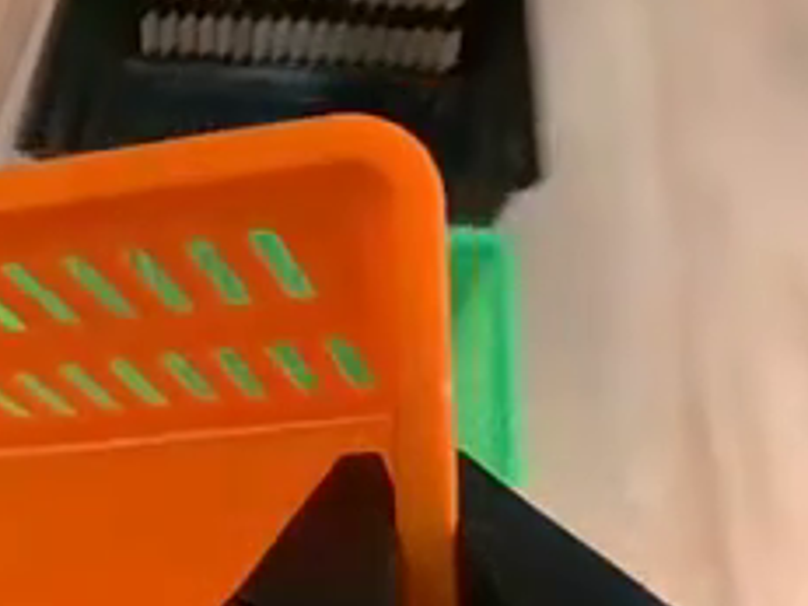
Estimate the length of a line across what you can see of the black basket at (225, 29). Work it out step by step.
Actual span ≈ 15.5 cm
Opposite edges: (55, 19), (528, 93)
Span in the image = √((528 - 55)² + (93 - 19)²) = 479 px
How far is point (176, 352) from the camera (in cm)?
14.4
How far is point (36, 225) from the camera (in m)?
0.12
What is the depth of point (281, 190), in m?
0.11
